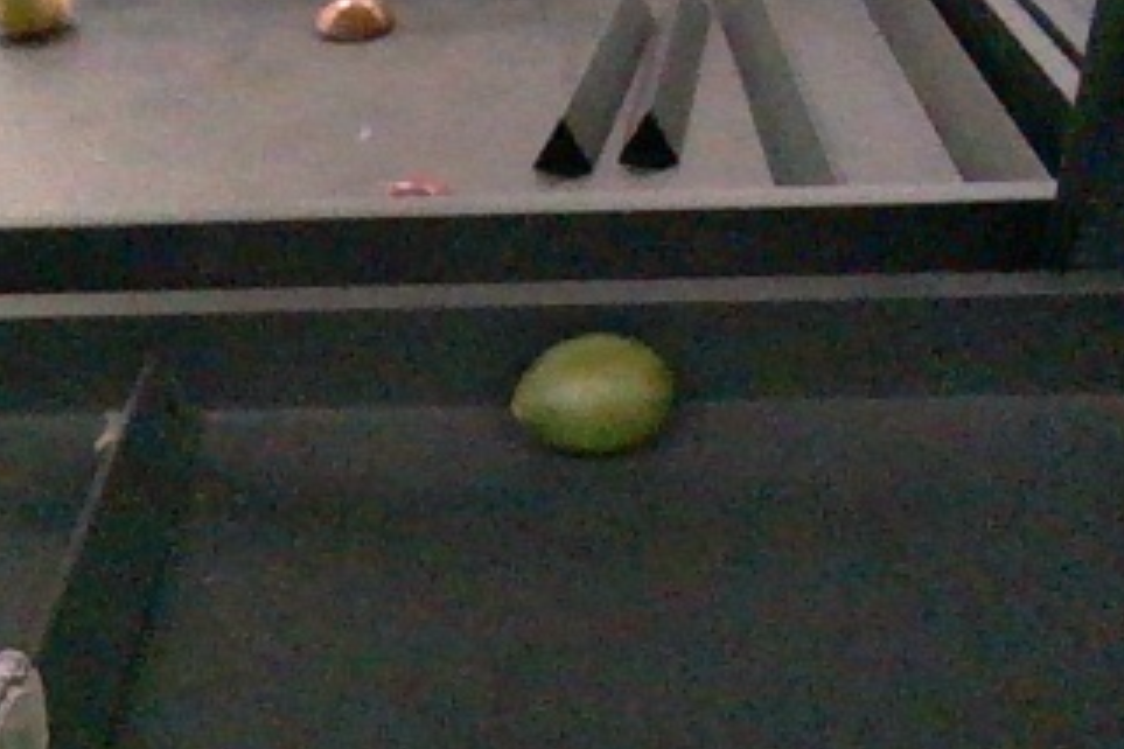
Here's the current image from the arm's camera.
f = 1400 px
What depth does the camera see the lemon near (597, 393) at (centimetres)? 77.7
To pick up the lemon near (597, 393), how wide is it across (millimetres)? 88
